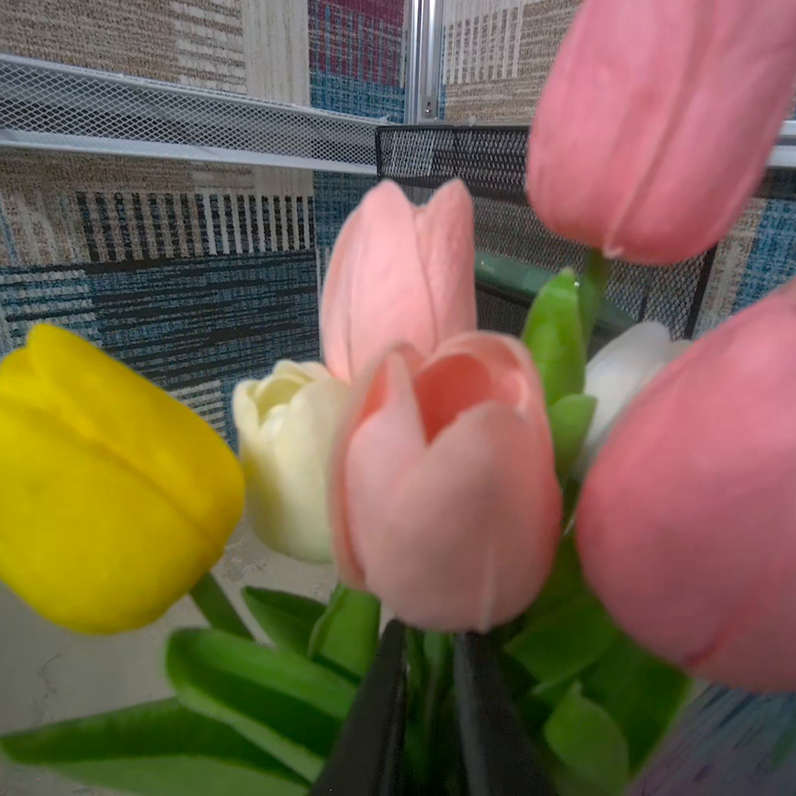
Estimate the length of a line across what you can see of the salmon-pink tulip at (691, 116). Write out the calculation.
True size ~ 3.2 cm
Opposite edges: (555, 60), (771, 149)
Size in the image = sqrt((771 - 555)**2 + (149 - 60)**2) = 234 px
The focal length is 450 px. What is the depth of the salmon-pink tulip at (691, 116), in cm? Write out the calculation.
Distance = focal length * true size / size in the image = 450 * 3.2 / 234 = 6.2 cm
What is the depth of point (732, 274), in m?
0.41
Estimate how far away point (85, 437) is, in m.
0.06
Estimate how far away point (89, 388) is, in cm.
6.6
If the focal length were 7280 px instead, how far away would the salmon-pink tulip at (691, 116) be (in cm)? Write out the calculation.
Distance = focal length * true size / size in the image = 7280 * 3.2 / 234 = 99.6 cm
